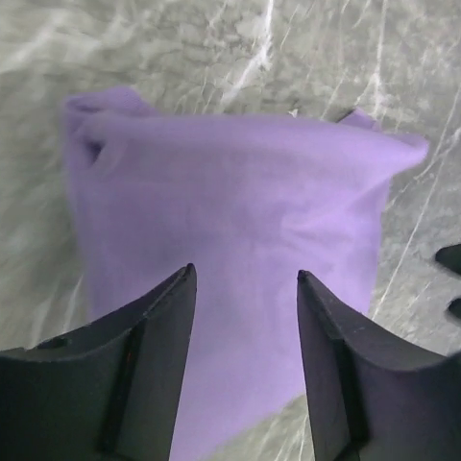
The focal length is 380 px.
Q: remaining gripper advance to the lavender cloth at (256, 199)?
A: 8.6 centimetres
